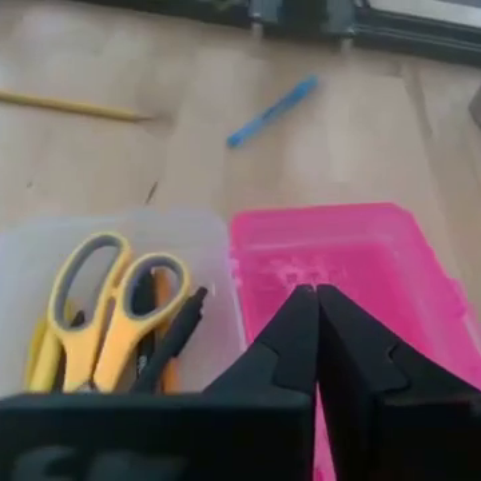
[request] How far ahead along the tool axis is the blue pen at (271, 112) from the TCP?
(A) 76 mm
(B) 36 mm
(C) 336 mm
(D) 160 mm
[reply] C
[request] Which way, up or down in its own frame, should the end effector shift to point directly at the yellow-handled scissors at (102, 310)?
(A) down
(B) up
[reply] A
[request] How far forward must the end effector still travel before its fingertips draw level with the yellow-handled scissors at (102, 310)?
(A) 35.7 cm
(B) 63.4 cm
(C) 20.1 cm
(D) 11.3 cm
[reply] D
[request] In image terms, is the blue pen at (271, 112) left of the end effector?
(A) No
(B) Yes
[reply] B
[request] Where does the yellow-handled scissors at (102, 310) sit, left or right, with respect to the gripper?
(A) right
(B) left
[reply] B
